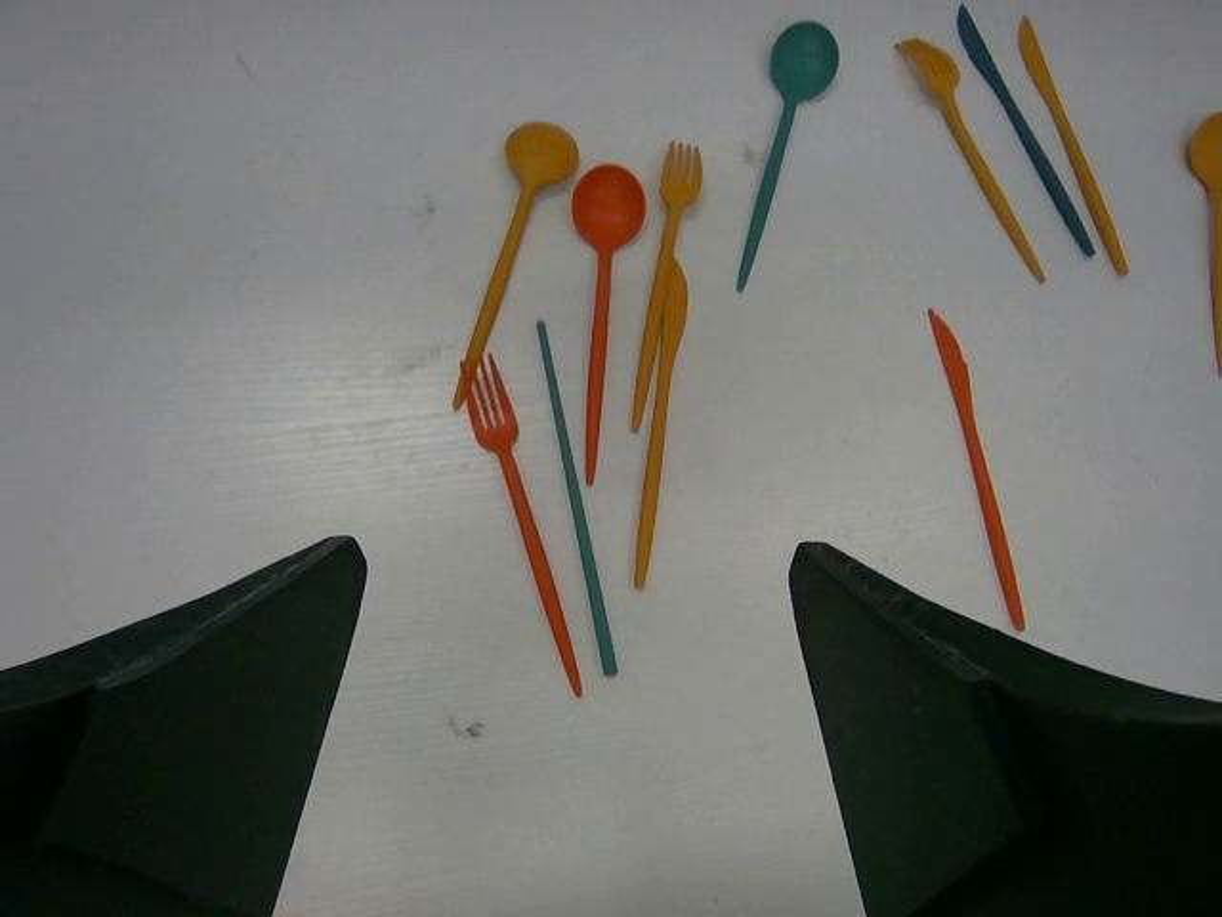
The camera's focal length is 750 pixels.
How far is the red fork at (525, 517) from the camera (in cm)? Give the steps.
True size ≈ 16.8 cm
Edge pixels: (477, 372), (582, 686)
Size in the image = sqrt((582 - 477)^2 + (686 - 372)^2) = 331 px
Depth = focal length * true size / size in the image = 750 * 16.8 / 331 = 38.1 cm
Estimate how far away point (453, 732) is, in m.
0.357
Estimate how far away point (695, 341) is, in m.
0.411
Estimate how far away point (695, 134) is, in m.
0.434
